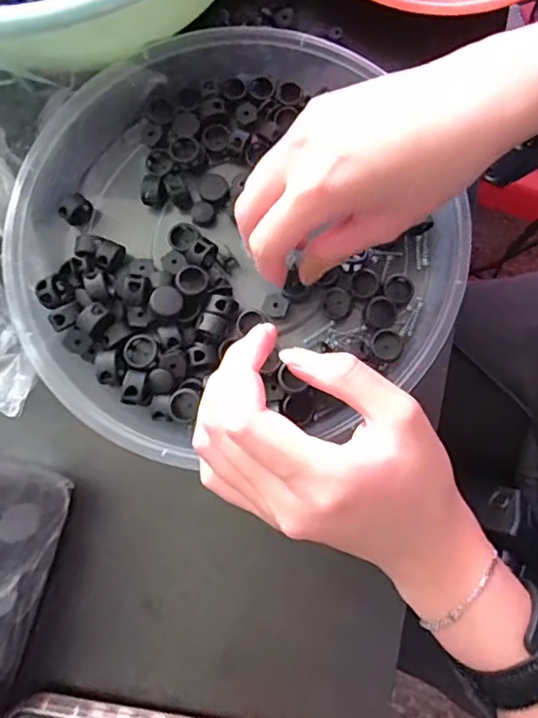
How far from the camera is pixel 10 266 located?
0.302 m

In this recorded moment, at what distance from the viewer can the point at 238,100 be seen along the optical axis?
1.058 feet

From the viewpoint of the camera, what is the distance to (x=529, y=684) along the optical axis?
26.1 centimetres

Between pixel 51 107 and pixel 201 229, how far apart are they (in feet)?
0.354

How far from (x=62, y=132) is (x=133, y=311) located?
109mm

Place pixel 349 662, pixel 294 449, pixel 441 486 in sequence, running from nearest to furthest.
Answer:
pixel 294 449, pixel 441 486, pixel 349 662

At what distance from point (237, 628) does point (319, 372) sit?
141 mm

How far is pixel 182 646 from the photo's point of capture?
0.296 metres

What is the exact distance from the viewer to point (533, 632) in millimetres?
264

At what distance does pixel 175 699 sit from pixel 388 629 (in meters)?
0.106

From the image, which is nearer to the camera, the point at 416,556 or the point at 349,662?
the point at 416,556

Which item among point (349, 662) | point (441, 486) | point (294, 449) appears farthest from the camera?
point (349, 662)

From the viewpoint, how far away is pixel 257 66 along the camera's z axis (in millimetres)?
345

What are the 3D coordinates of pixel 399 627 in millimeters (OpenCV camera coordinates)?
(68, 131, 300)

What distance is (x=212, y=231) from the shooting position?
328 mm

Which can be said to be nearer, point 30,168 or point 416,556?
point 416,556

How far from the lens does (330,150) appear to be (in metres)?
0.219

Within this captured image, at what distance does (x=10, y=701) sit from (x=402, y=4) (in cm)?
41.3

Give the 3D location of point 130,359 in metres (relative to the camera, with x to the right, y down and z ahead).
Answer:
(-0.070, -0.003, 0.304)

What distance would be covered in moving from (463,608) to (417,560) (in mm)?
32

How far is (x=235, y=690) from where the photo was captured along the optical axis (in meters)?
0.292

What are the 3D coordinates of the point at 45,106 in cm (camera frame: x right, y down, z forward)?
(-12.6, -14.6, 31.8)

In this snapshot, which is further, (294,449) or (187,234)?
(187,234)
